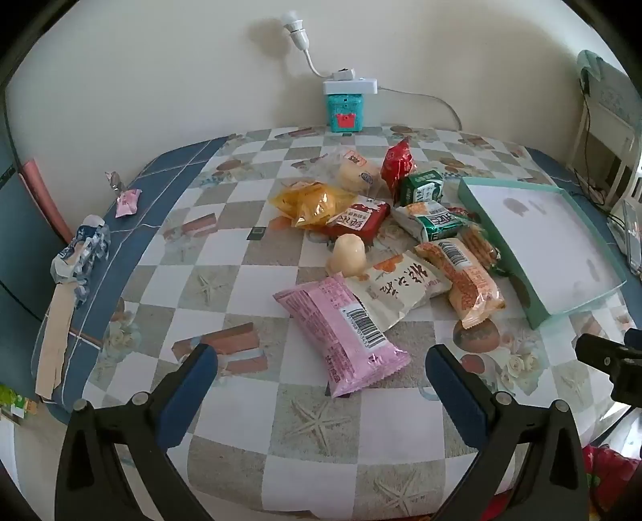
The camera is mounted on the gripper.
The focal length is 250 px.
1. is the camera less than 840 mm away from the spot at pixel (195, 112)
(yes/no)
yes
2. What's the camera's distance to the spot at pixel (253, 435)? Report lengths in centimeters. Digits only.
15.8
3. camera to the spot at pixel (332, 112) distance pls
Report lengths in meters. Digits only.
0.448
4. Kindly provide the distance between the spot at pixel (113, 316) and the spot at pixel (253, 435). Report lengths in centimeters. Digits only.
24.8
